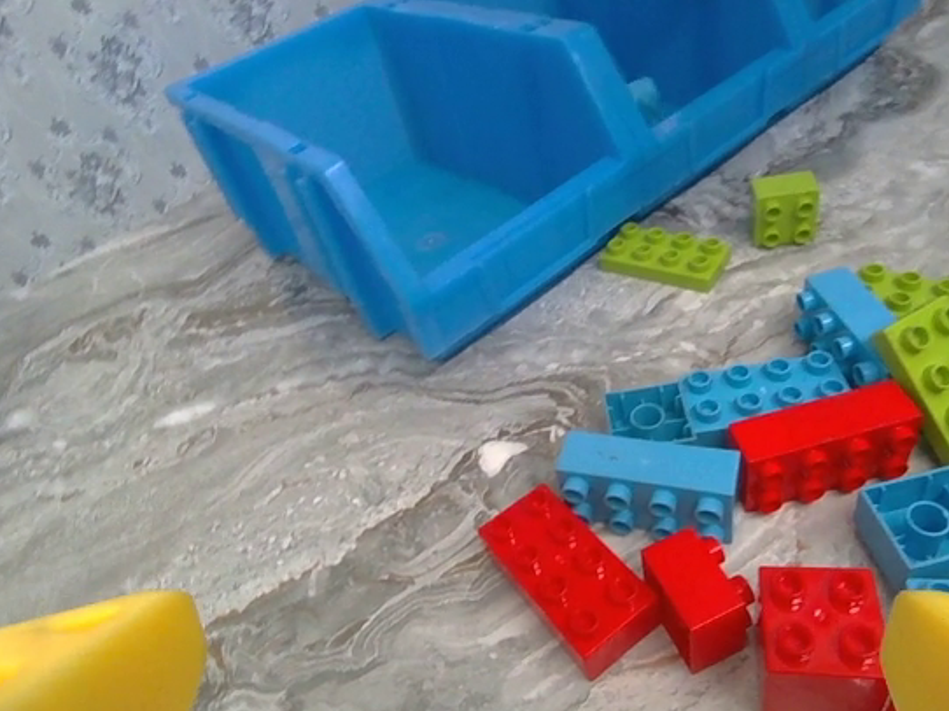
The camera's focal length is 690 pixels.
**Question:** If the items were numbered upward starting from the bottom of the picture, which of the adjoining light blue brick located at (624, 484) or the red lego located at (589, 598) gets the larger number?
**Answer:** the adjoining light blue brick

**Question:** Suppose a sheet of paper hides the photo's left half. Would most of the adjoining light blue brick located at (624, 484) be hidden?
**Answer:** no

